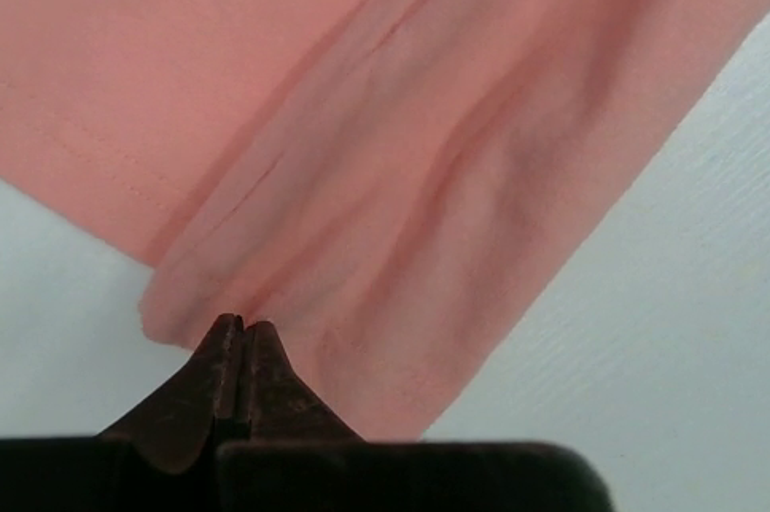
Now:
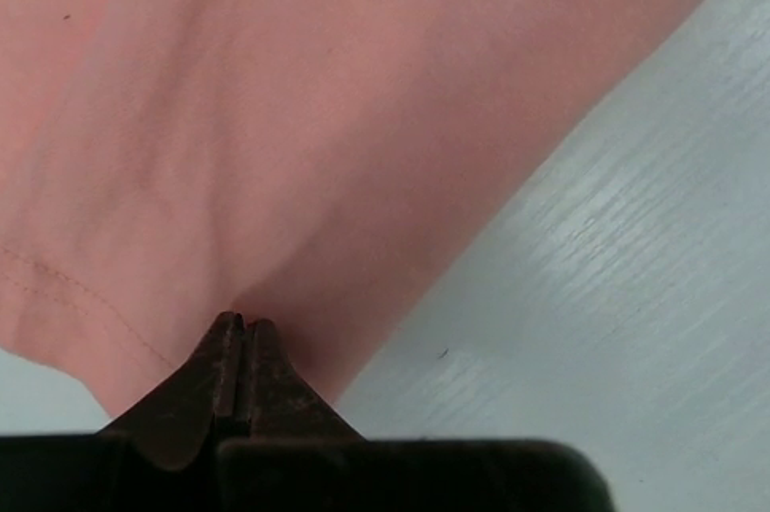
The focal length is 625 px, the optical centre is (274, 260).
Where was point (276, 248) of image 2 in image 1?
[367, 271]
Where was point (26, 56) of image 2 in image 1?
[134, 82]
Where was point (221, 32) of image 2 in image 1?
[341, 84]
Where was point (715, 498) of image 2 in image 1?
[676, 464]
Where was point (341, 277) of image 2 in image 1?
[418, 296]
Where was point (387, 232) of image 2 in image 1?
[462, 260]
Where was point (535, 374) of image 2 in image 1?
[559, 374]
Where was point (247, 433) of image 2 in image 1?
on the gripper
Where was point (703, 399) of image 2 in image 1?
[677, 390]
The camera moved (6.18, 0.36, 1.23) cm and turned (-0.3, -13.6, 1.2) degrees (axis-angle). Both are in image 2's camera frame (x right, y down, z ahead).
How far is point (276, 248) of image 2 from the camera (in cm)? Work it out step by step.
Match in image 1: (367, 271)
Lens distortion: small
Corrected for the turn = (367, 271) rotated by (0.3, 13.6, -1.2) degrees = (527, 265)
Shift in x = 527 - 276 = 251 px
Pixels from centre = 527 - 274 = 253 px
Depth = (focal length * move right - pixels from centre * move ahead) / shift = (625 * 6.18 - 253 * 1.23) / 251 = (3862.5 - 311.19) / 251 = 3551.31 / 251 = 14.1 cm
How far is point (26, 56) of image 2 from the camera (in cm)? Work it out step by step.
Match in image 1: (134, 82)
Lens distortion: small
Corrected for the turn = (134, 82) rotated by (0.3, 13.6, -1.2) degrees = (281, 84)
Shift in x = 281 - 26 = 255 px
Pixels from centre = 281 - 274 = 7 px
Depth = (focal length * move right - pixels from centre * move ahead) / shift = (625 * 6.18 - 7 * 1.23) / 255 = (3862.5 - 8.61) / 255 = 3853.89 / 255 = 15.1 cm
